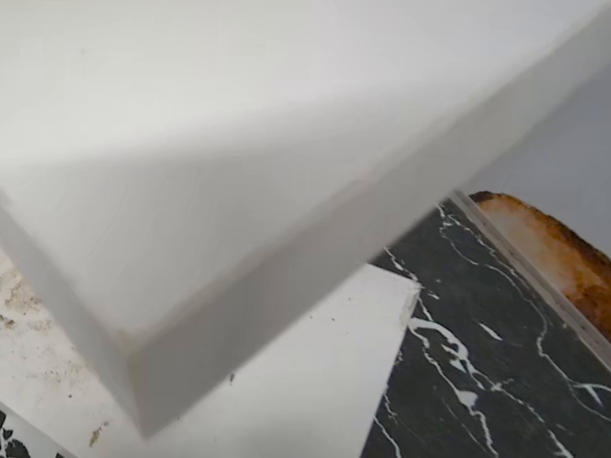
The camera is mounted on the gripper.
Find the distance between pixel x=529, y=364 and the camera. Answer in meters. Roughly is fine. Leave out the unit.
0.24
Measure pixel x=422, y=113 to pixel x=120, y=56, straight line. Answer in meters. Roughly is fine. Leave out the unit.
0.04
distance camera pixel x=422, y=113
Answer in meters. Roughly is fine. Leave out the unit.
0.06
What's the distance to pixel x=451, y=165 from the camera position in meters? Roughly is fine. Leave out the unit.
0.07
How far is pixel x=120, y=56 from me, looking through this camera in meters? Roughly is fine. Leave out the unit.
0.07
I'd like to know the distance between pixel x=451, y=165 and pixel x=348, y=152. Answer in meters. Roughly is fine. Leave out the unit.
0.02
How far from the camera would you say pixel x=348, y=152 is in meters? Roughly is fine. Leave out the unit.
0.06
Please verify whether the lens is less than 0.05 metres from pixel x=526, y=22.
No
